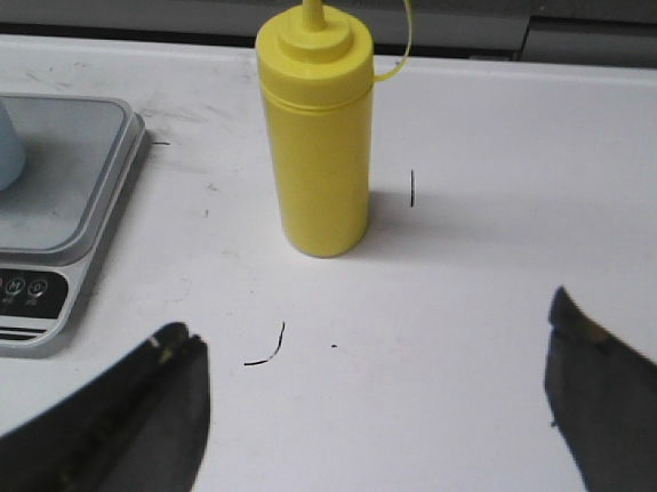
To reach the bottle at pixel (313,49), which is stationary, would the scale at pixel (82,143) move closer to the camera or farther from the camera?
closer
Which horizontal direction does the scale at pixel (82,143) take toward the bottle at pixel (313,49) in this image, right or left?
right
Quick one: in the image, is the bottle at pixel (313,49) down or up from the scale at pixel (82,143)?
up
